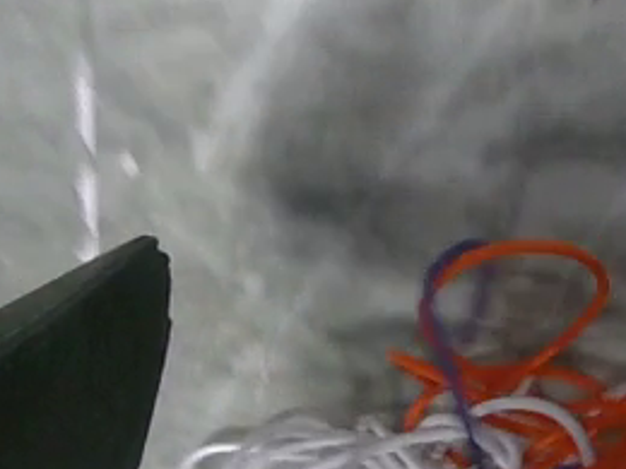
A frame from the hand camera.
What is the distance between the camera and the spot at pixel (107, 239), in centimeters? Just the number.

18.9

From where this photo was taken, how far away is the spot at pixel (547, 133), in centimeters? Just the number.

14.9

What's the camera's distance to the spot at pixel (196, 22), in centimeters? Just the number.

15.8

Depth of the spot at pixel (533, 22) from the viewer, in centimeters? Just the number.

14.0

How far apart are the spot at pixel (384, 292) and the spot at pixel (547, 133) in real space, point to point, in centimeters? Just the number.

4.5

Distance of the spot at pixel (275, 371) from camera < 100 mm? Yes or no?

No

